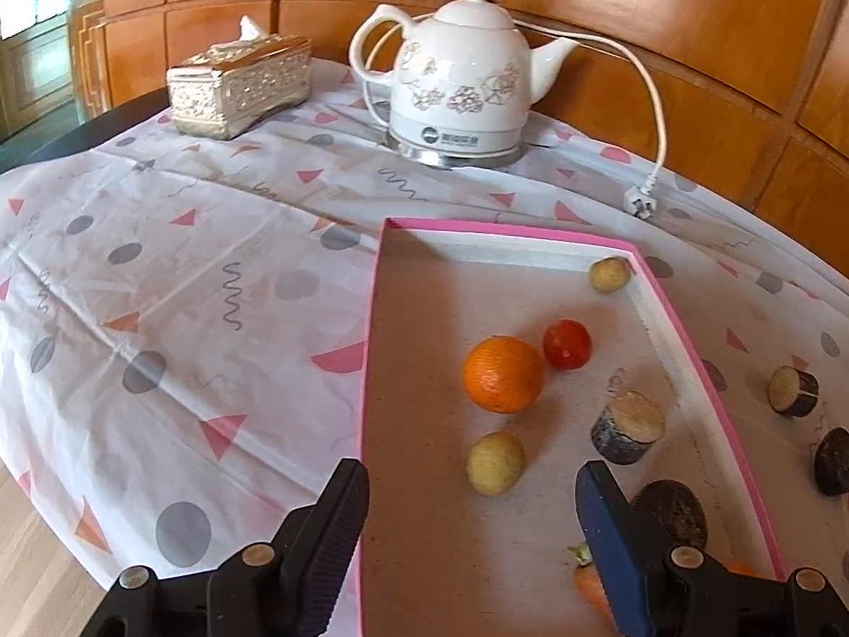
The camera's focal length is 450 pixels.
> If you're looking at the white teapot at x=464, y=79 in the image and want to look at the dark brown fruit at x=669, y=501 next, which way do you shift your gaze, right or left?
right
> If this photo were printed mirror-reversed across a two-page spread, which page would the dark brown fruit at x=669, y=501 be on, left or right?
left
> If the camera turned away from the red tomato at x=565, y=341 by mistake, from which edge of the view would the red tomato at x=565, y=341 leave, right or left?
right
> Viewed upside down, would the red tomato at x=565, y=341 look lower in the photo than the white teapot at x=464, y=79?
no
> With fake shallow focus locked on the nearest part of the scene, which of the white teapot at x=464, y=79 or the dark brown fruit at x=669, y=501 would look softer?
the white teapot
